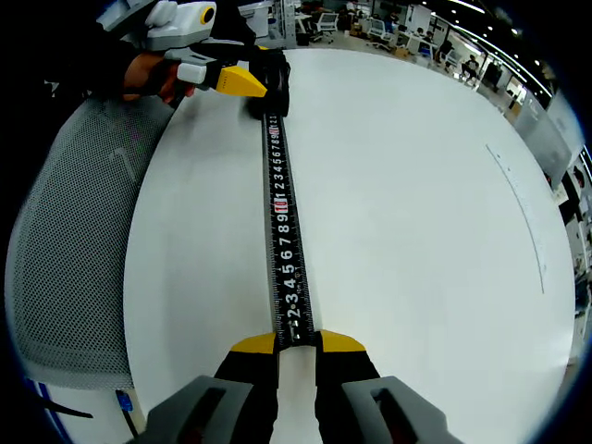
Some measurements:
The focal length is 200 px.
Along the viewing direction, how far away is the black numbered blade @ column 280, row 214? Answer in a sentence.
Relative to the camera, the black numbered blade @ column 280, row 214 sits at a depth of 0.136 m.

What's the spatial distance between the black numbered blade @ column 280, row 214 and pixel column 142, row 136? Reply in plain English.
Straight-line distance, the black numbered blade @ column 280, row 214 to pixel column 142, row 136: 0.293 m.

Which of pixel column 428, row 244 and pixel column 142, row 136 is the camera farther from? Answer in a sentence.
Between pixel column 428, row 244 and pixel column 142, row 136, the object deeper in the scene is pixel column 142, row 136.

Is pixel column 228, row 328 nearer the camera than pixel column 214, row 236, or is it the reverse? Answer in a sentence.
In this photo, of pixel column 228, row 328 and pixel column 214, row 236, the one closer to the camera is pixel column 228, row 328.

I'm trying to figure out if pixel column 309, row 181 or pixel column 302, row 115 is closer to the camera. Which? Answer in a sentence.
Of pixel column 309, row 181 and pixel column 302, row 115, nearest the camera position is pixel column 309, row 181.

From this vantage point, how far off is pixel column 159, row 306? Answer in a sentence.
Relative to the camera, pixel column 159, row 306 sits at a depth of 0.131 m.

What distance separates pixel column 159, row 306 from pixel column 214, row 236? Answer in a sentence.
The distance from pixel column 159, row 306 to pixel column 214, row 236 is 0.082 m.

